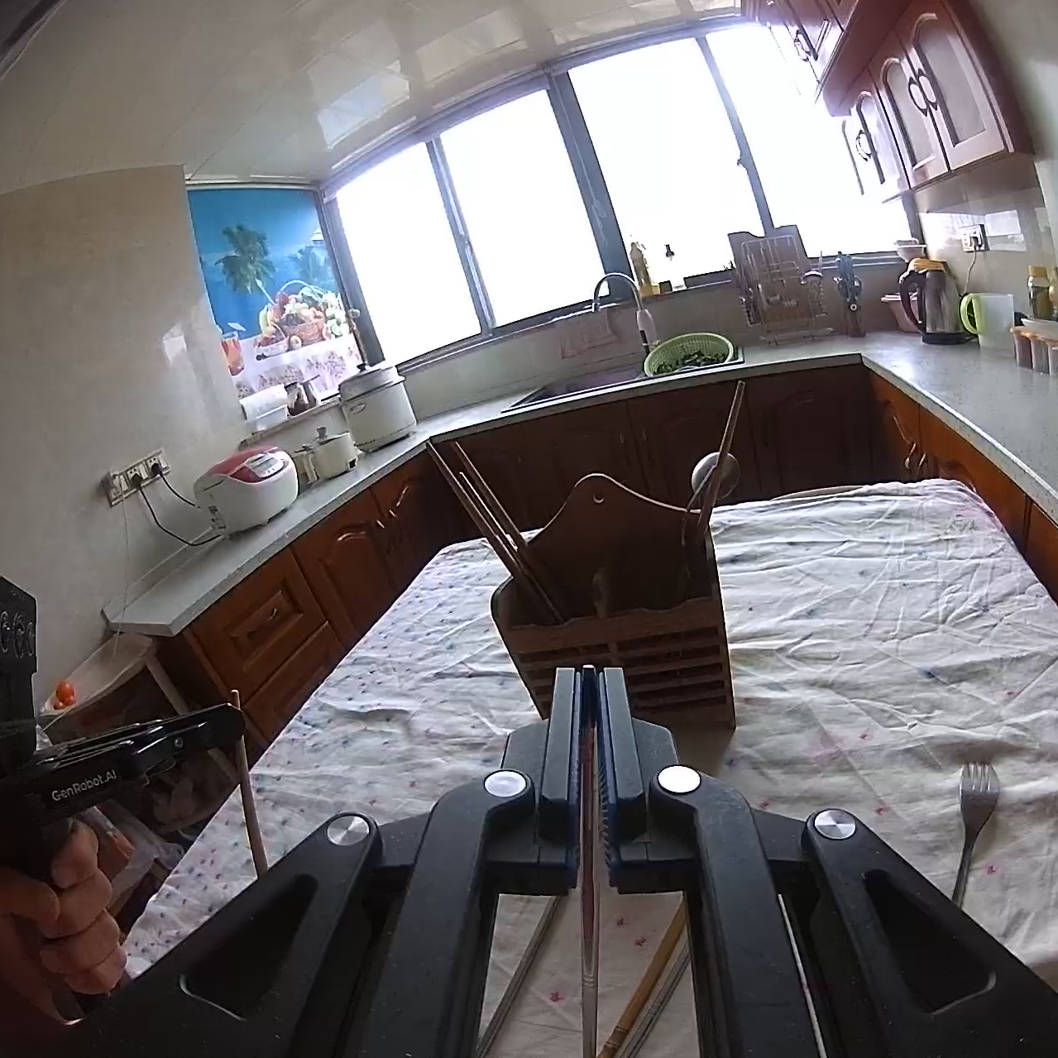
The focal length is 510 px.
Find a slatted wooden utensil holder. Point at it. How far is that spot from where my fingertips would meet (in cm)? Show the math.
Where the fingertips would meet: at (586, 691), depth ≈ 12.9 cm
Slatted wooden utensil holder: at (615, 552), depth ≈ 36.2 cm
Forward = object depth − fingertip depth = 36.2 − 12.9 = 23.3 cm
Right of the fingertips ≈ 2.2 cm
Down from the fingertips ≈ -3.6 cm
Distance = √(forward² + right² + down²) = √(23.3² + 2.2² + (-3.6)²) = 23.7 cm
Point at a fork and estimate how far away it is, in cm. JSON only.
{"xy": [978, 794], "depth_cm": 21.1}
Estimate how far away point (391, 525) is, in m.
1.523
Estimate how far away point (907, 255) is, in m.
1.442
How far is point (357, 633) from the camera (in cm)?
134.2
